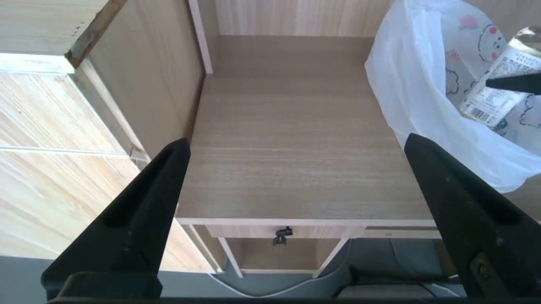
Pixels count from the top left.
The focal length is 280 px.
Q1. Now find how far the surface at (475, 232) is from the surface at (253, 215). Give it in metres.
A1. 0.361 m

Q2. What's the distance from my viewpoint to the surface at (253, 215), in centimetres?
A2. 42.9 cm

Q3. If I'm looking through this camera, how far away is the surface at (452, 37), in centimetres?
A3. 52.7 cm

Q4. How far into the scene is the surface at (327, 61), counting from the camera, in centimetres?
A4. 63.8 cm

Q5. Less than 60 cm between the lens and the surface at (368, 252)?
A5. No

